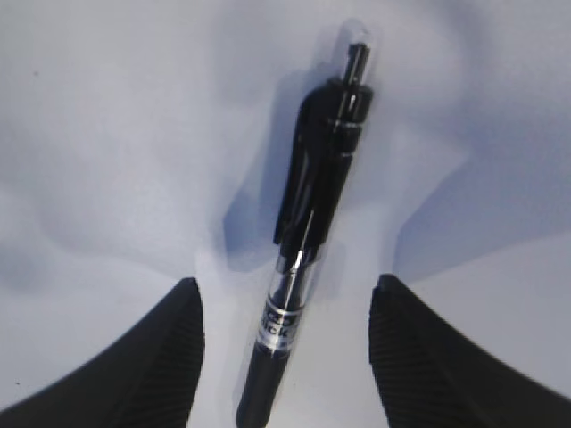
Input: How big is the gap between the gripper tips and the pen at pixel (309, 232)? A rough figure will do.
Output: About 2 cm.
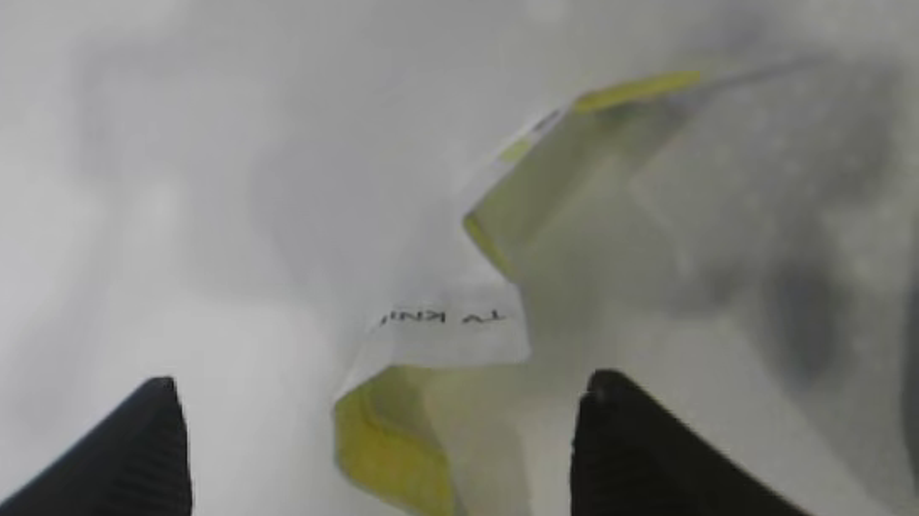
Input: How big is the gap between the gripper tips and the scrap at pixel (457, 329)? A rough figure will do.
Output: About 5 cm.
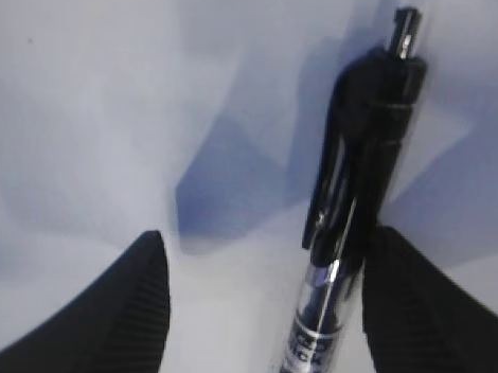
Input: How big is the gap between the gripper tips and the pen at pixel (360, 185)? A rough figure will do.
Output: About 3 cm.
